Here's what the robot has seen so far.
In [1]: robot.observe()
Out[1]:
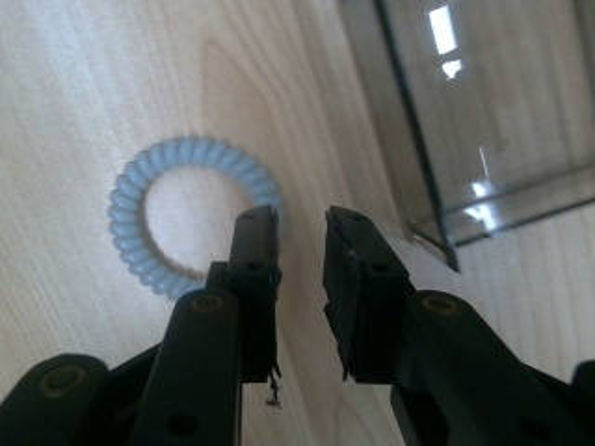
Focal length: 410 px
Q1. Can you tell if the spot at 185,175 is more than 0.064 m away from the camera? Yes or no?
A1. yes

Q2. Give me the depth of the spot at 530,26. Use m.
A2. 0.129

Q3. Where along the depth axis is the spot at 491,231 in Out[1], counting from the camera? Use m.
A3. 0.141

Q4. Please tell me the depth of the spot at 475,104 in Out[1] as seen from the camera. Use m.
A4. 0.132

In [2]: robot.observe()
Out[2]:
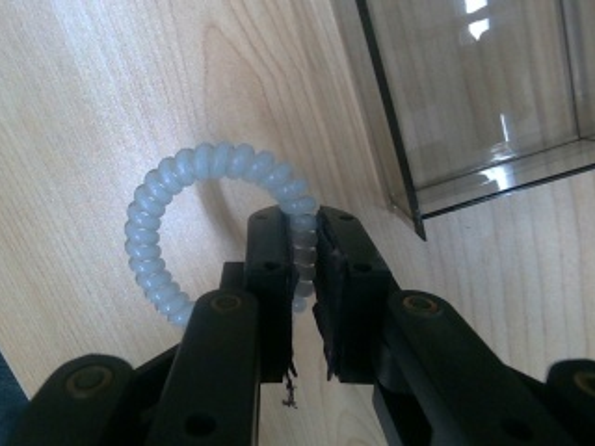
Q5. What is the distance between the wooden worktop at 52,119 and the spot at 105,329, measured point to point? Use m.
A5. 0.083

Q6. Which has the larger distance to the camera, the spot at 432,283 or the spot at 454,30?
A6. spot at 432,283

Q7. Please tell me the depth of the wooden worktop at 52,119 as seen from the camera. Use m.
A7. 0.133

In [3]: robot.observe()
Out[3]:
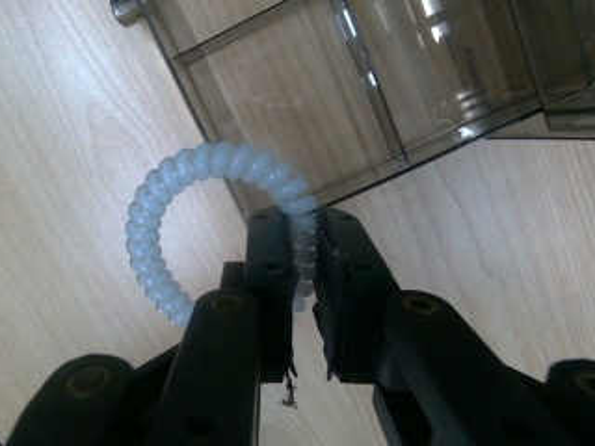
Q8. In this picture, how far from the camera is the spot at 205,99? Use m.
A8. 0.166

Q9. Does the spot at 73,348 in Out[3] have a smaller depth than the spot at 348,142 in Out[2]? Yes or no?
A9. no

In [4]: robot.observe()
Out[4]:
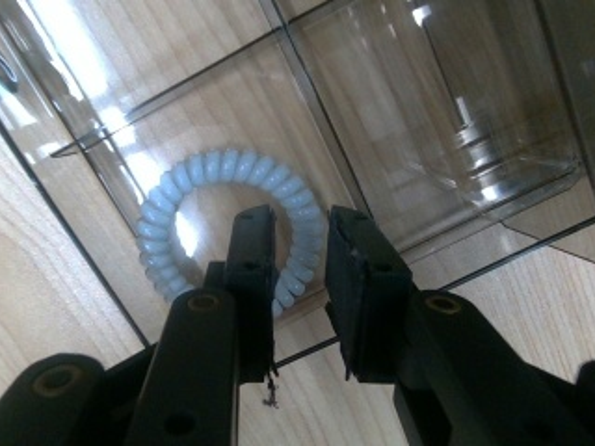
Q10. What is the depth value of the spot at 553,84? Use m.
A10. 0.126

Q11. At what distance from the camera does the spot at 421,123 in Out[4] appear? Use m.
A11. 0.123

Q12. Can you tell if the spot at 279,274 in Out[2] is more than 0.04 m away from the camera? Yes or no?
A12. yes

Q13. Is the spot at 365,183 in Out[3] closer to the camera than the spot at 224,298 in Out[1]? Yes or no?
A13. no

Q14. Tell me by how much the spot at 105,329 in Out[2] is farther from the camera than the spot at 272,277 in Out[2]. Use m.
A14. 0.080

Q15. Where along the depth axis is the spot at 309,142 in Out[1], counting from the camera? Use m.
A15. 0.128

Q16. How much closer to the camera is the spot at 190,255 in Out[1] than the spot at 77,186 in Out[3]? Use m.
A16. 0.037

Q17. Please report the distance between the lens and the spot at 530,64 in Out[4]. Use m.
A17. 0.123

